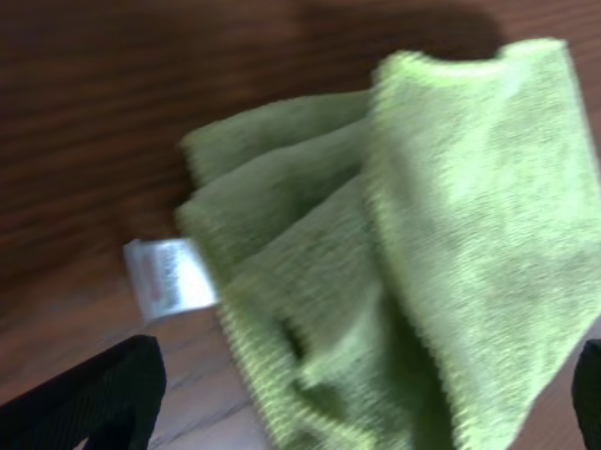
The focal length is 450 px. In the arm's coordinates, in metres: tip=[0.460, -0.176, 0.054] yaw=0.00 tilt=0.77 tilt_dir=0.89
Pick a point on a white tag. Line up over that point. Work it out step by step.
White tag: at (174, 288)
Where the gripper would land: (327, 347)
Gap right in the image: about -0.027 m
Gap up in the image: about 0.012 m
Image right, in the arm's axes = (cos(yaw), sin(yaw)) = (cos(0.00), sin(0.00)) = (1.000, 0.000)
Image up, in the arm's axes = (-sin(yaw), cos(yaw)) = (0.000, 1.000)
Move = gap right * image right + gap up * image up = -0.027 * (1.000, 0.000) + 0.012 * (0.000, 1.000) = (-0.027, 0.012) m
New position = tip + move = (0.460, -0.176) + (-0.027, 0.012) = (0.433, -0.164) m
Distance to move = sqrt((-0.027)^2 + 0.012^2) = 0.030 m
Already lined up (within 0.02 m)? 0.030 >= 0.02, so no
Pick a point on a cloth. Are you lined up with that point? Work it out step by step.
Cloth: at (393, 215)
Where the gripper would land: (327, 347)
Gap right in the image: about 0.017 m
Gap up in the image: about 0.033 m
Image right, in the arm's axes = (cos(yaw), sin(yaw)) = (cos(0.00), sin(0.00)) = (1.000, 0.000)
Image up, in the arm's axes = (-sin(yaw), cos(yaw)) = (0.000, 1.000)
Move = gap right * image right + gap up * image up = 0.017 * (1.000, 0.000) + 0.033 * (0.000, 1.000) = (0.017, 0.033) m
New position = tip + move = (0.460, -0.176) + (0.017, 0.033) = (0.477, -0.143) m
Distance to move = sqrt(0.017^2 + 0.033^2) = 0.037 m
Lined up (within 0.02 m)? 0.037 >= 0.02, so no
